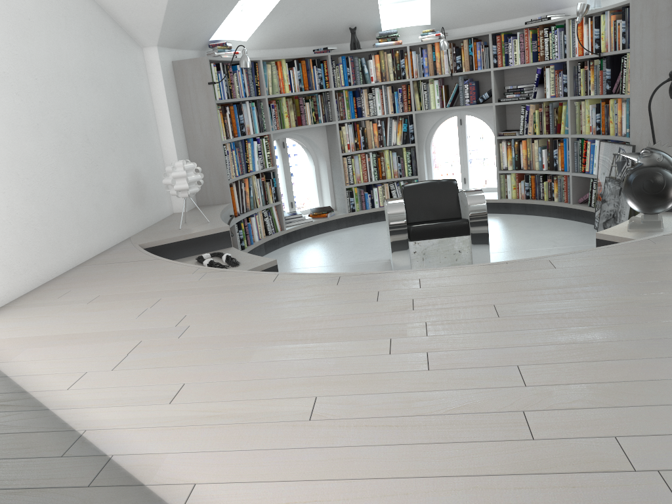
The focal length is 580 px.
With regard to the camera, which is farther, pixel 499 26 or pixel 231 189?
pixel 499 26

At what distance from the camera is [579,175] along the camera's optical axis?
5.94 meters

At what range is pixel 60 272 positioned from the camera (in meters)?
3.63

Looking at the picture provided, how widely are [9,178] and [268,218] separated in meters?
3.31

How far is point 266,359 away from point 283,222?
451 cm

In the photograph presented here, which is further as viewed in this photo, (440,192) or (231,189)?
(231,189)

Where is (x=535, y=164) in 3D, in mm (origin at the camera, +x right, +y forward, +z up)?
(2201, 6429, 775)

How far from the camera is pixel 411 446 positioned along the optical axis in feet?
4.80

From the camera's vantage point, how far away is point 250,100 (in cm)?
619

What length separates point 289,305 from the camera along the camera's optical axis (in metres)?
2.58

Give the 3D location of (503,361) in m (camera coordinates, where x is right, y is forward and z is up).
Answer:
(0.53, 1.84, -0.40)

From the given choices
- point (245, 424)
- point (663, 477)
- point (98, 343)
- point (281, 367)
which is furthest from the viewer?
point (98, 343)

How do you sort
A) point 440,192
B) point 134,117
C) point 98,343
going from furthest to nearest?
point 440,192, point 134,117, point 98,343

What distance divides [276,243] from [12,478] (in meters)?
4.94

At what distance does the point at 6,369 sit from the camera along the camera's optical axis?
7.40ft

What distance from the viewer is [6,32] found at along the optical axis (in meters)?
3.34

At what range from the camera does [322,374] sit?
1.90 m

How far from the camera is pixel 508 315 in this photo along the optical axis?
219 centimetres

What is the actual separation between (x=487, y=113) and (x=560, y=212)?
152 centimetres

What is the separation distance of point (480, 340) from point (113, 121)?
351 cm

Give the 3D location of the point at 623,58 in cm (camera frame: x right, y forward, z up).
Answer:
(251, 508, 153)

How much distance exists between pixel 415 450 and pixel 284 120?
17.9 ft
